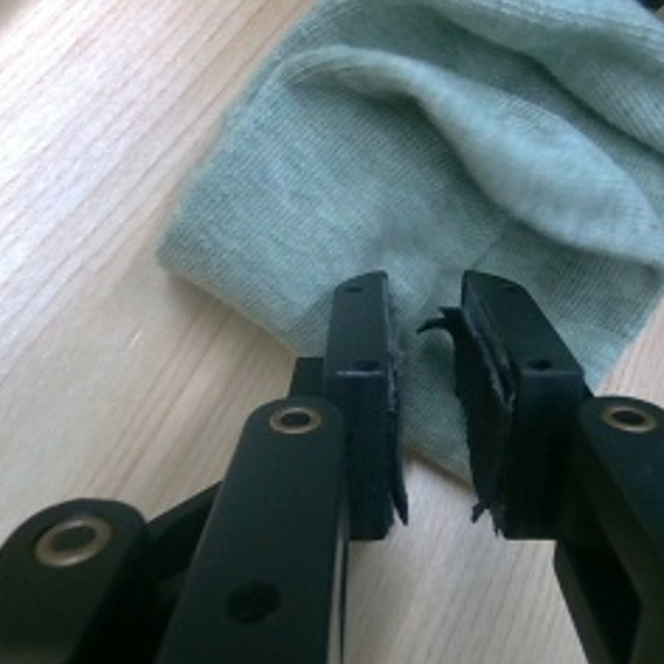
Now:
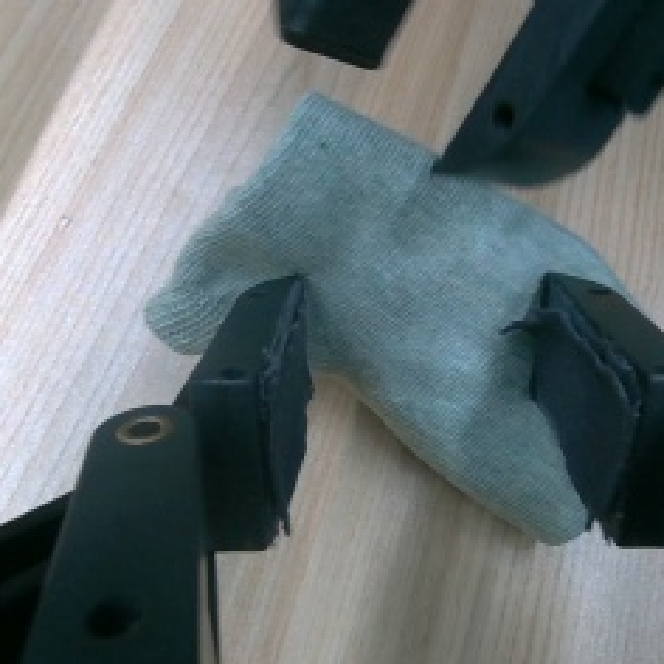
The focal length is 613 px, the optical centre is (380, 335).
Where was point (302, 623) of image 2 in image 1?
hidden
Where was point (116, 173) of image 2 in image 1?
out of view
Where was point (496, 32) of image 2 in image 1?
out of view
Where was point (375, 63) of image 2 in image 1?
out of view
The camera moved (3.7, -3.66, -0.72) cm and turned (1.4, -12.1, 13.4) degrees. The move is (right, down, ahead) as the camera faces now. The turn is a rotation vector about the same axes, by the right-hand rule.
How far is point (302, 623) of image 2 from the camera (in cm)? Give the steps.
Same point in image 1: hidden, so can't triangulate
Depth by eye: about 11.4 cm
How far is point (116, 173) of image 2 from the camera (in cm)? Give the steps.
Same point in image 1: out of view, so can't triangulate
Depth by eye: about 14.4 cm
